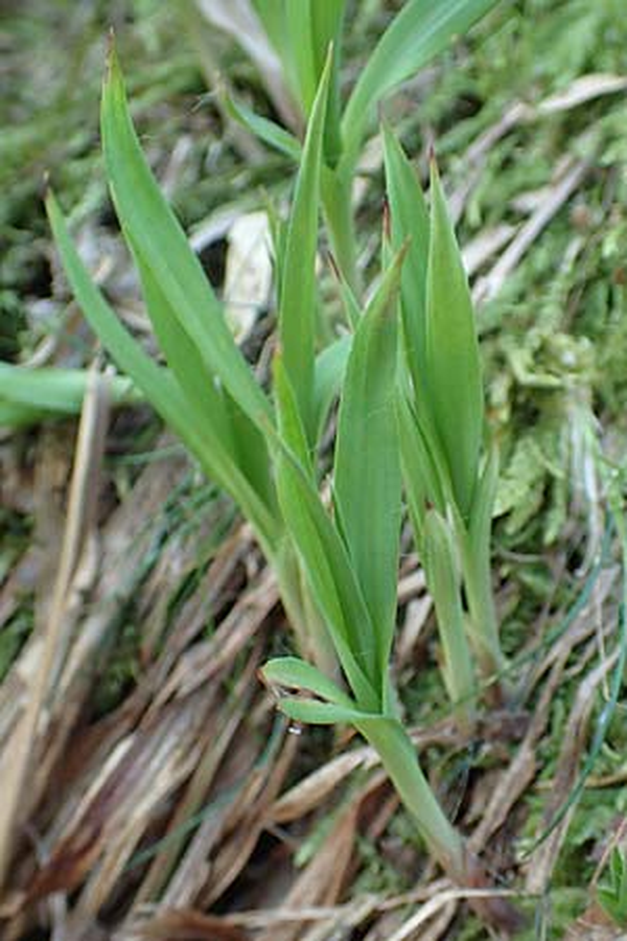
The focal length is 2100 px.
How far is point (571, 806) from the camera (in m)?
0.35
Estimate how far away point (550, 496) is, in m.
0.39
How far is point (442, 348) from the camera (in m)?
0.31
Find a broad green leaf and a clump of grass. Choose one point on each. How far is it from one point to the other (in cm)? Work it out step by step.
Broad green leaf: pixel (373, 463), depth ≈ 30.6 cm
Clump of grass: pixel (291, 433), depth ≈ 30.2 cm
Gap across the image ≈ 1.3 cm
Depth gap = 30.6 − 30.2 = 0.4 cm
Straight-line distance = √(gap across the image² + depth gap²) = √(1.3² + 0.4²) = 1.4 cm
